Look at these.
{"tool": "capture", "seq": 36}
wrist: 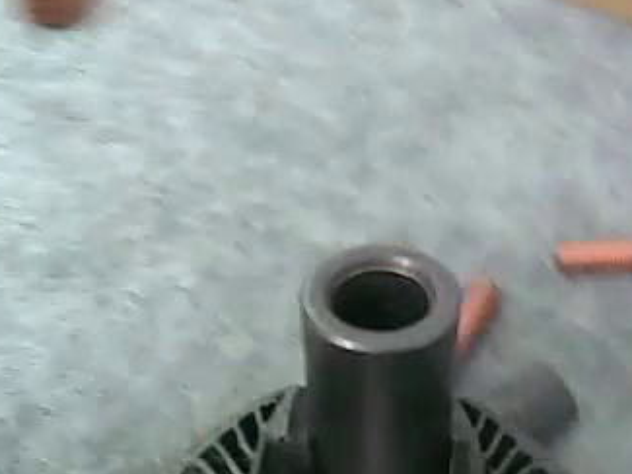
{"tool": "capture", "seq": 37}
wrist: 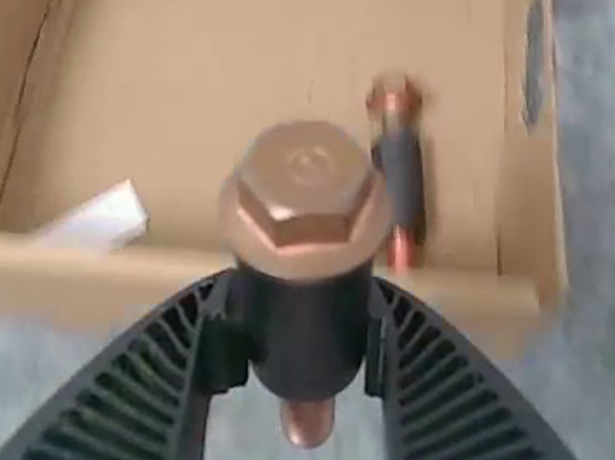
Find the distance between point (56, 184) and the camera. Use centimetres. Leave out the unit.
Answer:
30.0
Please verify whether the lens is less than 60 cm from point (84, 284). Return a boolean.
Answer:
true
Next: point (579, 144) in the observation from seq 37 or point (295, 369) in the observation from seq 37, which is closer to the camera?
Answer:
point (295, 369) in the observation from seq 37
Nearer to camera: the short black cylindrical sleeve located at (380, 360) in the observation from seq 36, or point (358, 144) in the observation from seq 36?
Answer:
short black cylindrical sleeve located at (380, 360) in the observation from seq 36
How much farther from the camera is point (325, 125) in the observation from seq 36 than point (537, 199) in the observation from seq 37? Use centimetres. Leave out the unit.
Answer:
8.8
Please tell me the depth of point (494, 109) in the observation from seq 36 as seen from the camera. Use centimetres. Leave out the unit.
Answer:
31.3
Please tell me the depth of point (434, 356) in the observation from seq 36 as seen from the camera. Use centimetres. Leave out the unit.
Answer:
10.6
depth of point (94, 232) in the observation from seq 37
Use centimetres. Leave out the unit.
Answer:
29.0
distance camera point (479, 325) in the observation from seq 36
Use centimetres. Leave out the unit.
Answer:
25.9
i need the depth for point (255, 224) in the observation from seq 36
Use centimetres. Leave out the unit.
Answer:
29.5
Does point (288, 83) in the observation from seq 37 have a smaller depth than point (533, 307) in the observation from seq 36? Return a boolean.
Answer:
false
